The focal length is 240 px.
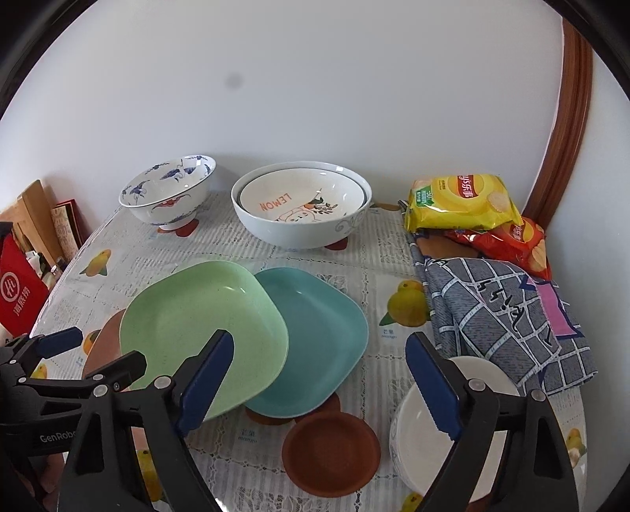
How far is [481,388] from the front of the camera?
0.209ft

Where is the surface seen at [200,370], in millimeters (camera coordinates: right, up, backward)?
(-44, -38, -76)

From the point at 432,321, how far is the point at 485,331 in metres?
0.076

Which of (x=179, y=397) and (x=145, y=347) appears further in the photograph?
(x=145, y=347)

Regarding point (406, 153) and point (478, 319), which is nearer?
point (478, 319)

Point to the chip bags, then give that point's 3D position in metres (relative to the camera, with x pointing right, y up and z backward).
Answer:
[461,203], at (0.205, 0.095, -0.301)

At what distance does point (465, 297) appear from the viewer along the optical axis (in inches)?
8.22

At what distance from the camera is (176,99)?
0.318 m

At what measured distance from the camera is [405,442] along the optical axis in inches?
4.87

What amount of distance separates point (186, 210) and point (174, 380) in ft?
1.057

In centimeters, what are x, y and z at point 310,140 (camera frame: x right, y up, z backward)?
(-1.7, 22.6, -38.4)

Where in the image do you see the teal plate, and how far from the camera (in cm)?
(319, 339), 23.2 cm

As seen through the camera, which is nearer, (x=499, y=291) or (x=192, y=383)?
(x=192, y=383)

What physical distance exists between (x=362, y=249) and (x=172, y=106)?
449mm

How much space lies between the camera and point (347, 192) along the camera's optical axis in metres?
0.365

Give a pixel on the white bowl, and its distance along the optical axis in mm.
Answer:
(423, 443), 134 mm

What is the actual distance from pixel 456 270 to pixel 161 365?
31.7 centimetres

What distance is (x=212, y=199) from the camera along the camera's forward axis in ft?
1.390

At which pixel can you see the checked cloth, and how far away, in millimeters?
(508, 311), 223 millimeters

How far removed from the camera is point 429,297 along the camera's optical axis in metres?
0.267

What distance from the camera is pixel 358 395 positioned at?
0.198 meters

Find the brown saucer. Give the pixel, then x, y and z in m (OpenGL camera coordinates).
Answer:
(331, 453), at (0.009, -0.142, -0.148)
